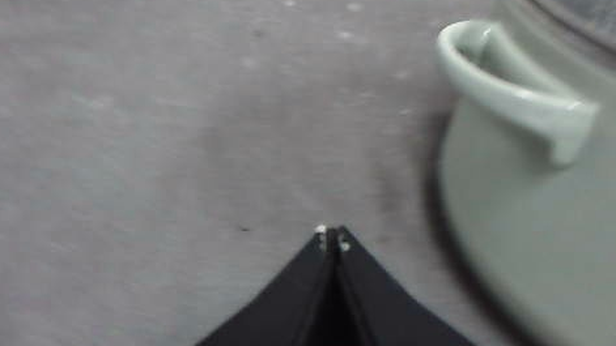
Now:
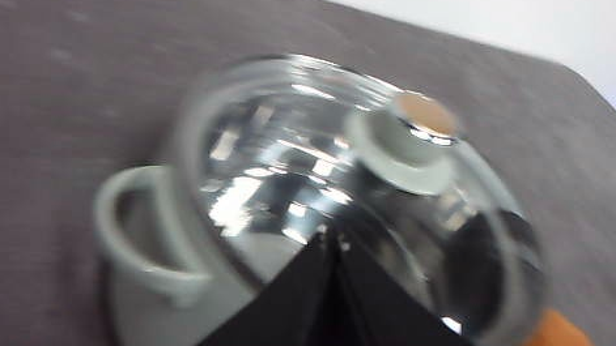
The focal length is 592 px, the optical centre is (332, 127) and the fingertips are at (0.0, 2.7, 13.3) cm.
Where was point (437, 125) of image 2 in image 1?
out of view
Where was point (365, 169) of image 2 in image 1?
out of view
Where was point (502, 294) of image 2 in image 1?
out of view
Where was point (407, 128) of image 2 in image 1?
out of view
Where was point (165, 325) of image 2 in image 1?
[533, 200]
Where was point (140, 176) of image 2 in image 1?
[472, 30]
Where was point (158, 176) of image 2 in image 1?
[494, 30]
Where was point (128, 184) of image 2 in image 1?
[464, 36]
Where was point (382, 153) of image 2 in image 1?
out of view
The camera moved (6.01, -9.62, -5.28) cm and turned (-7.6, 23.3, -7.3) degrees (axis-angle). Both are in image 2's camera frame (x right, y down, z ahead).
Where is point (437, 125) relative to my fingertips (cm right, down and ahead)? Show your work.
Same point in image 1: out of view, so can't triangulate
Depth ≈ 31.9 cm
Right of the camera = (x - centre x) · depth / focal length = (437 - 332) · 31.9 / 592 = 5.7 cm
Down from the camera = (y - centre y) · depth / focal length = (125 - 127) · 31.9 / 592 = -0.1 cm
Offset = (right, down, depth) - fingertips = (5.7, -0.1, 31.9) - (0.0, 2.7, 13.3) = (5.7, -2.8, 18.6) cm
Is that point where the fingertips would close? no
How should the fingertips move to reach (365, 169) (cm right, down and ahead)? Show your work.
Same point in image 1: out of view, so can't triangulate
Depth ≈ 32.0 cm
Right of the camera = (x - centre x) · depth / focal length = (365 - 332) · 32.0 / 592 = 1.8 cm
Down from the camera = (y - centre y) · depth / focal length = (169 - 127) · 32.0 / 592 = 2.3 cm
Offset = (right, down, depth) - fingertips = (1.8, 2.3, 32.0) - (0.0, 2.7, 13.3) = (1.8, -0.4, 18.7) cm
Is that point where the fingertips would close? no
